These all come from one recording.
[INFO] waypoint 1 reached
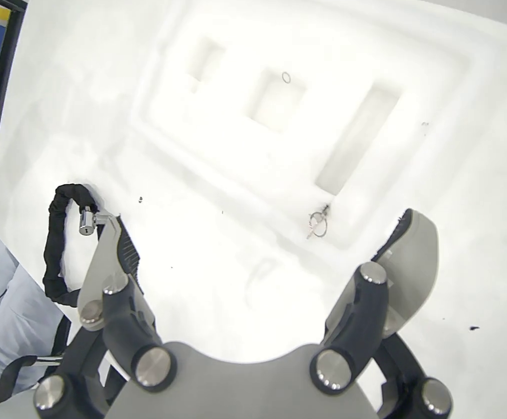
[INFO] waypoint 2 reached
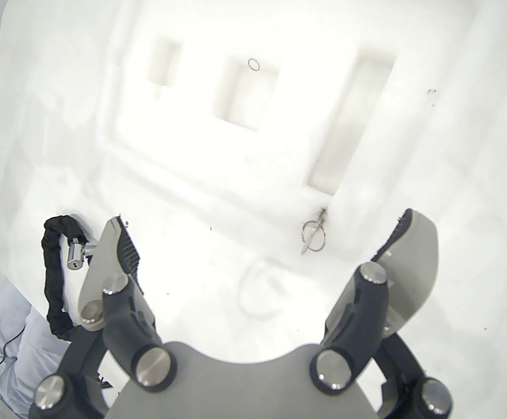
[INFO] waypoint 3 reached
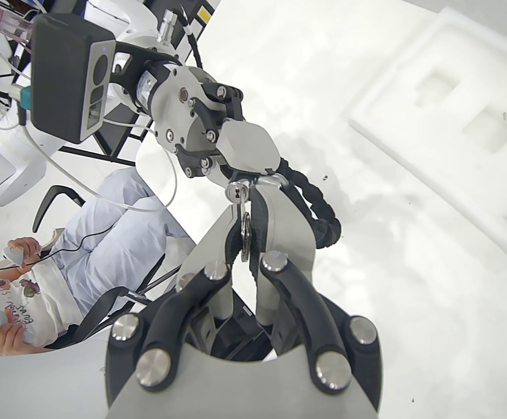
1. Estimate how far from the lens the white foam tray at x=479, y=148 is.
302 mm
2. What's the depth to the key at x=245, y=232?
117 mm
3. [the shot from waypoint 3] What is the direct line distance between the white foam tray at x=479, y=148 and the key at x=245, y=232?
376 mm
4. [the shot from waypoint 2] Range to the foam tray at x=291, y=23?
172 mm
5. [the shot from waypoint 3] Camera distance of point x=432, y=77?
325 mm
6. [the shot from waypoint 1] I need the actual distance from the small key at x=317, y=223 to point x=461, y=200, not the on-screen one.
129 mm
